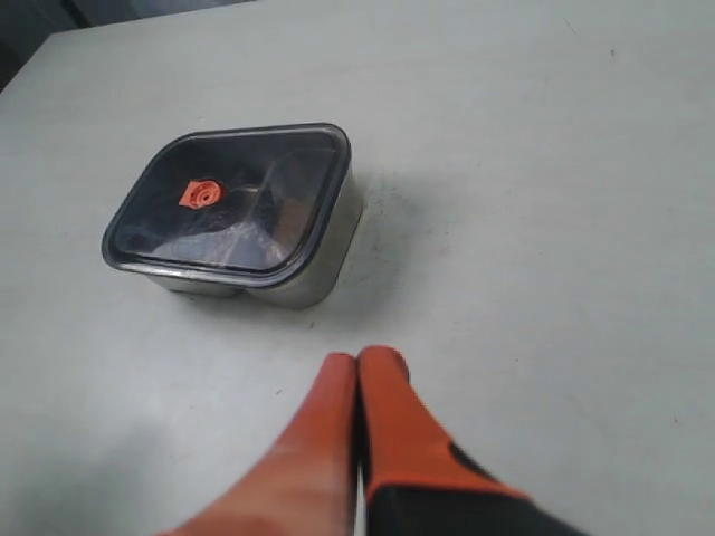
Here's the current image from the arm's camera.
Which of these two is further from the camera: pixel <655, 386>, the dark smoky lid at <230, 195>?

the dark smoky lid at <230, 195>

What depth does the camera see the steel lunch box at <323, 261> at?

about 16.8 inches

Do you think pixel <250, 48> or pixel <67, 265> is closer to the camera?

pixel <67, 265>

How far is it from pixel <250, 48> over to the dark smoky lid at <230, 195>?

about 13.7 inches

What's the camera's distance to pixel <422, 88>?

about 22.3 inches

